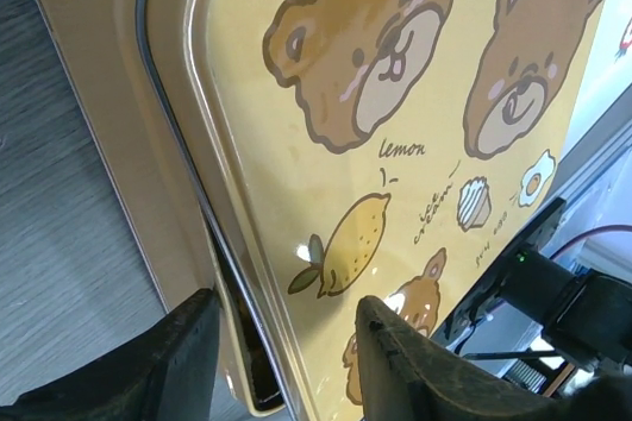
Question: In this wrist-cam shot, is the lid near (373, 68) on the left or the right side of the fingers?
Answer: right

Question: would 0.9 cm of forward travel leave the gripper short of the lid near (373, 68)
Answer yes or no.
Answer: Yes

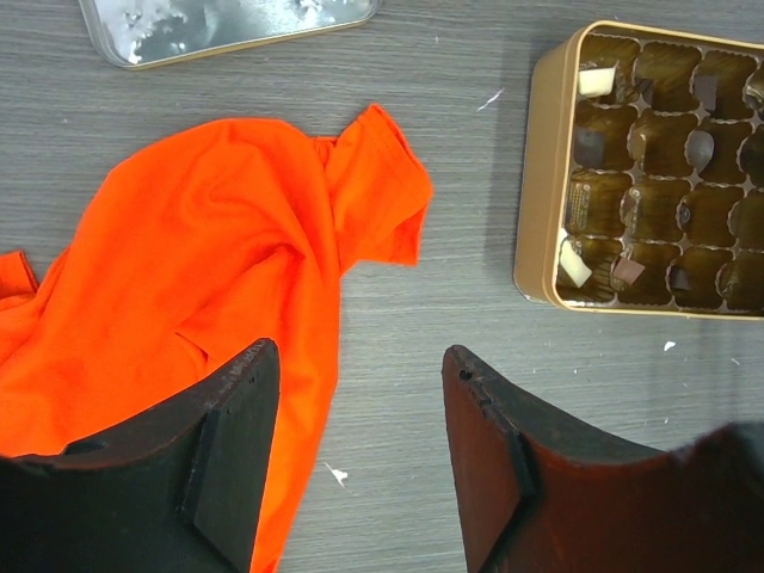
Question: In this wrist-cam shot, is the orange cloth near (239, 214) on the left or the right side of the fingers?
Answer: left

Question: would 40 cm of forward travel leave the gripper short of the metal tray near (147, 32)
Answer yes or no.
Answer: No

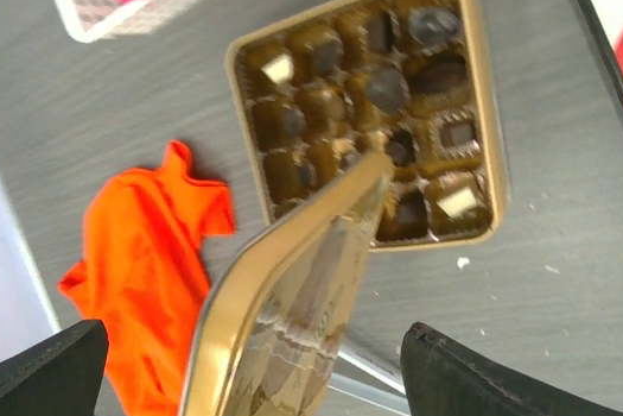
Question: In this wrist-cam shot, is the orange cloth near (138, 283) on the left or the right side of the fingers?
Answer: left

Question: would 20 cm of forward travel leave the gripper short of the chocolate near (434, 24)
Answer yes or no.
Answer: Yes

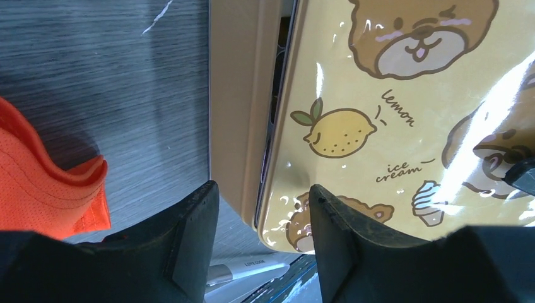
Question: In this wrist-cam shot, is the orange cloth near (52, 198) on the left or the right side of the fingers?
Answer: left

